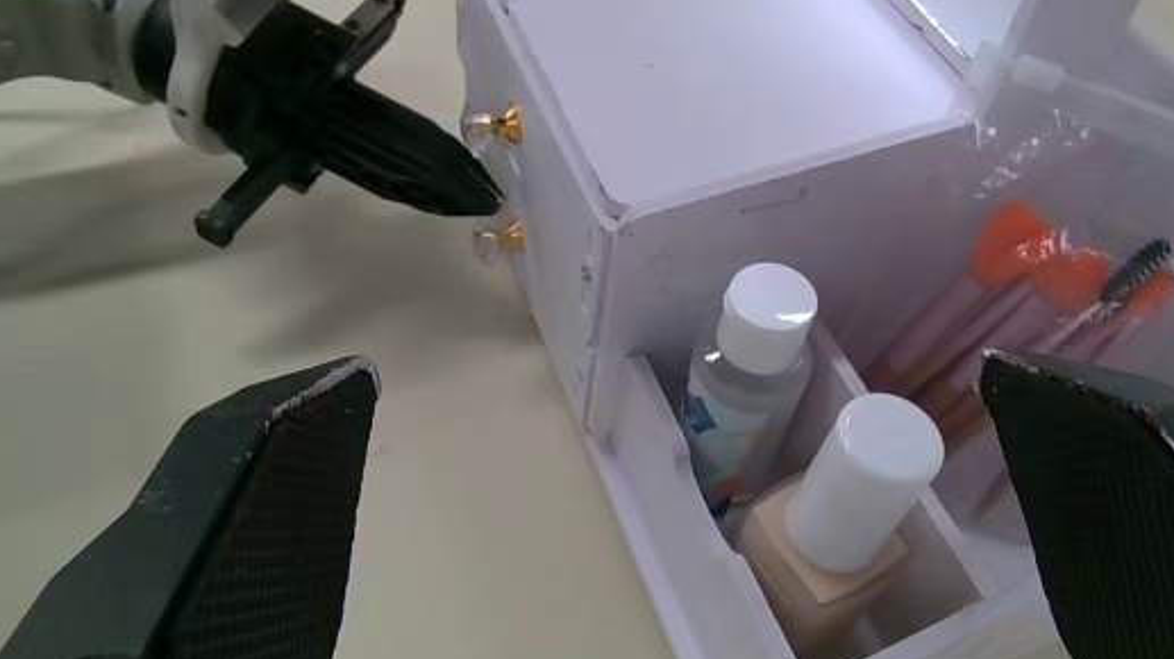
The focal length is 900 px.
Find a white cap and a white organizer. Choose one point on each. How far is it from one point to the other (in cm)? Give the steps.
White cap: pixel (879, 455), depth ~ 19.4 cm
White organizer: pixel (739, 94), depth ~ 26.5 cm
Difference across the image ~ 9.7 cm
Depth difference = 26.5 - 19.4 = 7.1 cm
Total distance = sqrt(difference across the image**2 + depth difference**2) = sqrt(9.7**2 + 7.1**2) = 12.0 cm
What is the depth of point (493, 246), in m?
0.355
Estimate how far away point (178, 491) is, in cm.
6.7
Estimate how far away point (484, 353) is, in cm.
34.4
